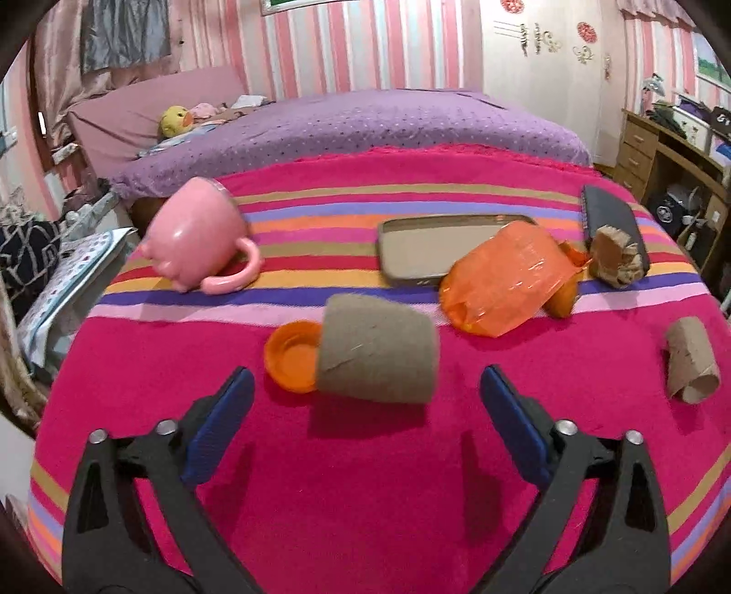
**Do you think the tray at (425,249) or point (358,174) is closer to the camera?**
the tray at (425,249)

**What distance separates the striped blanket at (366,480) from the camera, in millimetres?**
104 millimetres

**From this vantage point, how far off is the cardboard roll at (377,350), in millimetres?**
122 millimetres

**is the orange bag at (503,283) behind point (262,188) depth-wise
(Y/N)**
N

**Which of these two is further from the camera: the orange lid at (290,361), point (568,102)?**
point (568,102)

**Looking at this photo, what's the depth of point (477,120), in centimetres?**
76.9 centimetres

